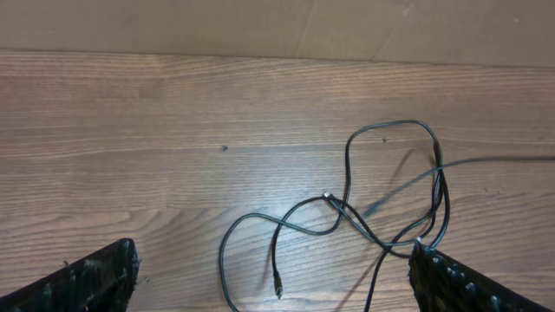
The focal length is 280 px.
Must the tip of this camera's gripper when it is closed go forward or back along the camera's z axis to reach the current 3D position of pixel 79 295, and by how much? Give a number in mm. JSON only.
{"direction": "back", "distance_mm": 27}

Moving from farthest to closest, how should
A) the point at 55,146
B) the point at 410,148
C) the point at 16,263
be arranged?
1. the point at 410,148
2. the point at 55,146
3. the point at 16,263

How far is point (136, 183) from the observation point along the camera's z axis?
1.296 ft

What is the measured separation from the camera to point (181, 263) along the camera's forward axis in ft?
1.217

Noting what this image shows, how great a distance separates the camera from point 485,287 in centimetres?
6.5

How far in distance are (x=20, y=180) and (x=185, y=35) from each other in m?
0.305

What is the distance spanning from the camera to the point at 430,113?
1.660 feet

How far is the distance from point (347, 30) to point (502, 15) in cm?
24.6

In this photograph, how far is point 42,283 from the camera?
6.3 cm

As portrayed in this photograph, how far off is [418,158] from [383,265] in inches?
7.42

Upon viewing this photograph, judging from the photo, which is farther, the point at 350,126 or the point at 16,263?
the point at 350,126

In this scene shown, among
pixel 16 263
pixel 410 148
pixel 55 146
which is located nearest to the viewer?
pixel 16 263

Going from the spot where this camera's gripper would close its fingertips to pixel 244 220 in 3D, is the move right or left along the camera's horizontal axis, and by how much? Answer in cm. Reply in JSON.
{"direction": "left", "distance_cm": 4.8}

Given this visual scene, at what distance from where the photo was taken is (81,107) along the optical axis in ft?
1.370

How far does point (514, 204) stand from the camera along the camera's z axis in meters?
0.473

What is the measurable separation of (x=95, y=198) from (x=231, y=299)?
229mm

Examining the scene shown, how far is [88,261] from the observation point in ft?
0.241

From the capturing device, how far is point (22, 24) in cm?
39.5

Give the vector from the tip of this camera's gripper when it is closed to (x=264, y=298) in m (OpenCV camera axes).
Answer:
(-0.018, 0.155, 0.278)

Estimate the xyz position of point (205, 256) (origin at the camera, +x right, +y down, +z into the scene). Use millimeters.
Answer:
(-98, 134, 378)

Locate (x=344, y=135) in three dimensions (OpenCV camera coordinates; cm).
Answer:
(10.9, -3.4, 46.7)

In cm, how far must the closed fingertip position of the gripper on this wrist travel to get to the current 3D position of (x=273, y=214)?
31.8

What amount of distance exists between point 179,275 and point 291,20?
395mm

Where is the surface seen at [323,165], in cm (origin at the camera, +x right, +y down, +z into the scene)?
(7.1, 1.5, 44.4)

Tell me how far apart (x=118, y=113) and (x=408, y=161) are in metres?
0.467

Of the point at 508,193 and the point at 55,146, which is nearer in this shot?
the point at 55,146

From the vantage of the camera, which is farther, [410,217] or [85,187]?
[410,217]
